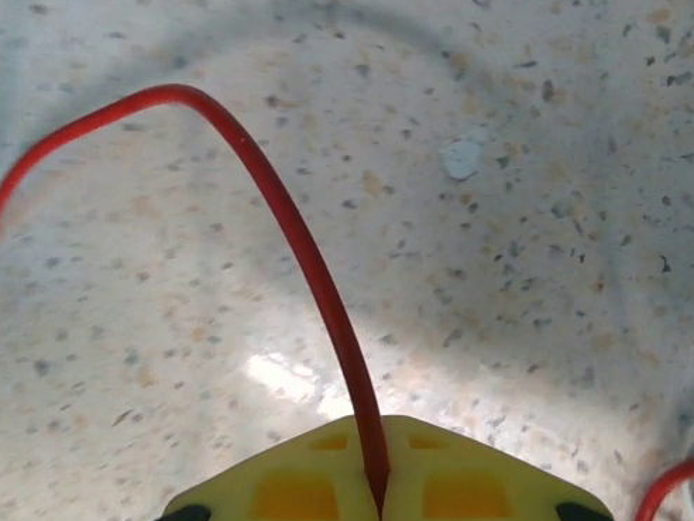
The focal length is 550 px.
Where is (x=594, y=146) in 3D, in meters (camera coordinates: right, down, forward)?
(0.046, -0.021, 0.098)

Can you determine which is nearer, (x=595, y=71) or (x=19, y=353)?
(x=595, y=71)

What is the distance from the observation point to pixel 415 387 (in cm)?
11.9

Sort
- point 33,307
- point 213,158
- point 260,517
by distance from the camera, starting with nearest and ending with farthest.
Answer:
point 260,517
point 213,158
point 33,307

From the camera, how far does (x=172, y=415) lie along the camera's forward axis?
0.448 feet

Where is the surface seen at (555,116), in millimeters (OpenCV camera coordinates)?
(38, -27, 99)

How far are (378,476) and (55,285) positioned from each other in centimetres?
10.2

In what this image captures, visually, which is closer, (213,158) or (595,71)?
(595,71)

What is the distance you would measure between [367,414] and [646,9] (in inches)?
3.24

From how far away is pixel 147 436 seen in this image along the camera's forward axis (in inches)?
5.52

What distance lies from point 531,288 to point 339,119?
51 millimetres

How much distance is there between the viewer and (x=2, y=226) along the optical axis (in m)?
0.137

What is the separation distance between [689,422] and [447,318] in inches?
2.01

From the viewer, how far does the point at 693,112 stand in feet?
0.305

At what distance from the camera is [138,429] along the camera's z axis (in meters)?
0.140

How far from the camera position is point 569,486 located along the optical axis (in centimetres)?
6.7

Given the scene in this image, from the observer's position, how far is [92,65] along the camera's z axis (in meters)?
0.120

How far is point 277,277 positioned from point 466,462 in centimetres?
6.1

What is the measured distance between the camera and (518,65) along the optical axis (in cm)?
9.8

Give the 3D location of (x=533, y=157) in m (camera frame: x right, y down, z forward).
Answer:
(0.035, -0.019, 0.102)

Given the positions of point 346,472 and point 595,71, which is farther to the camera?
point 595,71

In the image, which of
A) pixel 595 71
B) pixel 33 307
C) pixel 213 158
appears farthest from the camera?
pixel 33 307

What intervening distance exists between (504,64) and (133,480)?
0.132 m
